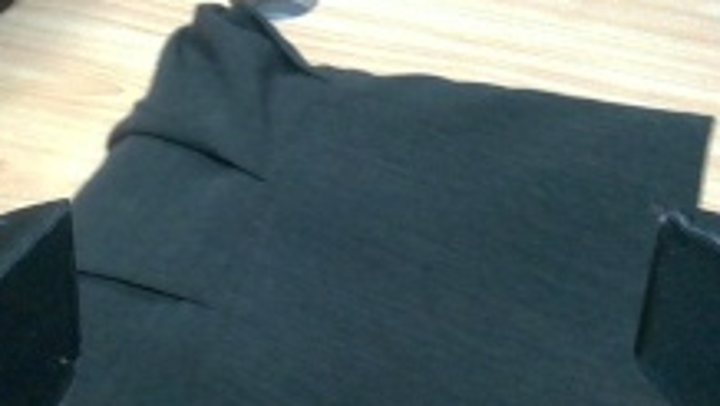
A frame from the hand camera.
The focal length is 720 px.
1. What is the distance between the spot at column 381, row 127 and the spot at column 361, row 387, measured point to point in mm? Format: JSON
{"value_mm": 91}
2. Say the depth of the spot at column 67, row 24. In mm, please. Format: JSON
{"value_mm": 360}
3. how far away is the spot at column 361, row 387 from the camera in this shot
In mm, please. Format: JSON
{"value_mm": 185}
4. From where this photo was taken, how far away is the spot at column 698, row 255 in mm? Format: JSON
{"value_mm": 87}
5. Give me the depth of the spot at column 18, row 183. In mm, please. Format: JSON
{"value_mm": 280}
